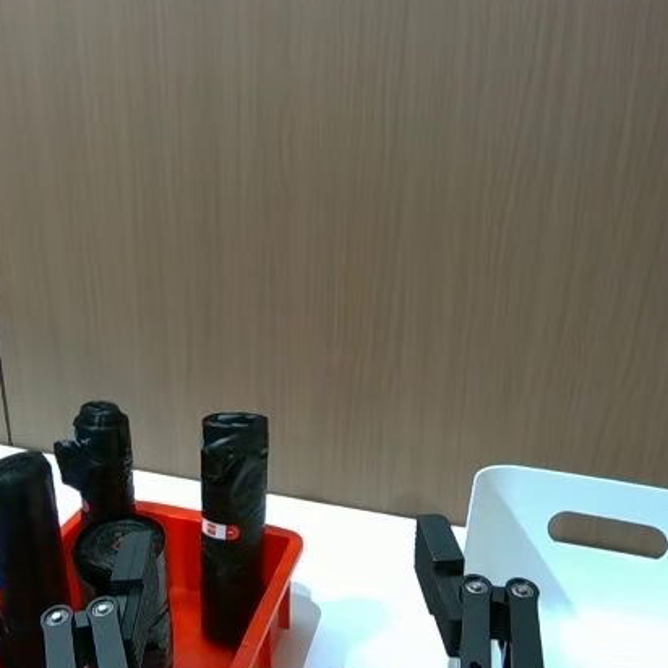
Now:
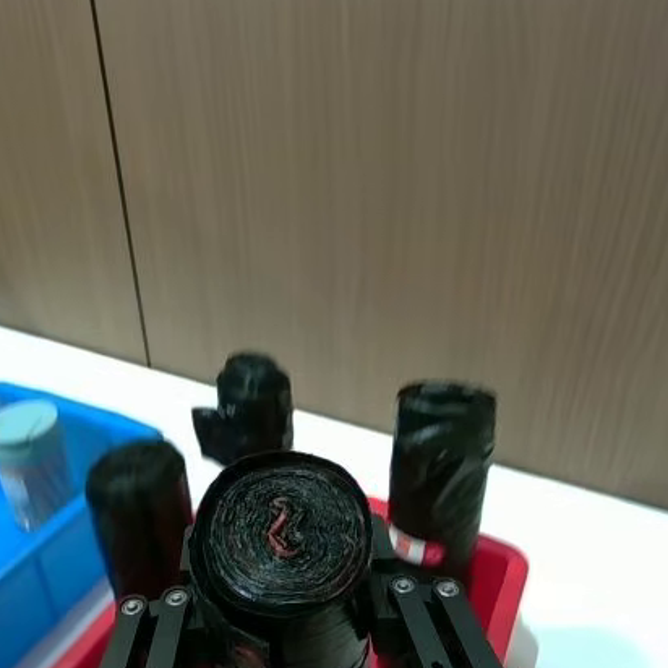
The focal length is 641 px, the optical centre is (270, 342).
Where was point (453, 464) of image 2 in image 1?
[239, 461]
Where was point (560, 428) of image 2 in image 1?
[341, 464]
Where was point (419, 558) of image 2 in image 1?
[222, 536]
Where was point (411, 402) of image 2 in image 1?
[210, 424]
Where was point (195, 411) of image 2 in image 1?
[56, 444]
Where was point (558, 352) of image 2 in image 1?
[333, 405]
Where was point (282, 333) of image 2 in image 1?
[128, 406]
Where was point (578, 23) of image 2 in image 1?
[318, 181]
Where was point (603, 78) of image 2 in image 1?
[338, 216]
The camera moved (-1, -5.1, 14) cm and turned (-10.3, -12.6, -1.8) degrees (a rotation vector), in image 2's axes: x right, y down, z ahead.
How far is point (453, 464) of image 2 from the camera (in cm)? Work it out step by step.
Same point in image 1: (239, 461)
Lens distortion: small
Corrected for the turn = (239, 461) rotated by (10.3, 12.6, 1.8) degrees = (379, 346)
Parallax in y = 346 - 464 = -118 px
Pixels from centre = 346 - 342 = 4 px
Depth = (focal length · move down - pixels from centre · move ahead) / parallax = (641 · (-5.1) - 4 · 14) / (-118) = (-3269.1 - 56) / (-118) = -3325.1 / (-118) = 28.2 cm
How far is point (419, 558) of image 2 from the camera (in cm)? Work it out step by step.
Same point in image 1: (222, 536)
Lens distortion: small
Corrected for the turn = (222, 536) rotated by (10.3, 12.6, 1.8) degrees = (359, 417)
Parallax in y = 417 - 558 = -141 px
Pixels from centre = 417 - 342 = 75 px
Depth = (focal length · move down - pixels from centre · move ahead) / parallax = (641 · (-5.1) - 75 · 14) / (-141) = (-3269.1 - 1050) / (-141) = -4319.1 / (-141) = 30.6 cm
